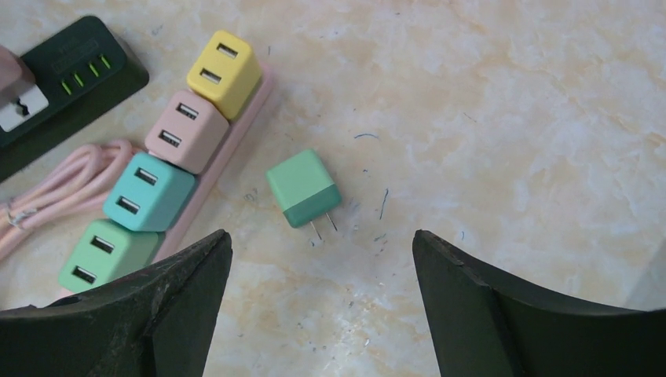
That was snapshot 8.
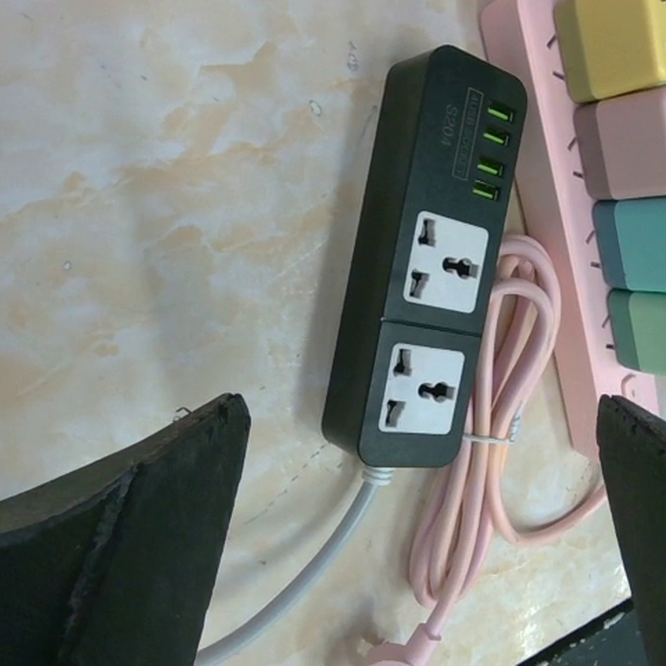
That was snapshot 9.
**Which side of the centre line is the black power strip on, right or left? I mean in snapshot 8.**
left

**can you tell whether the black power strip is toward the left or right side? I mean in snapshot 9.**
right

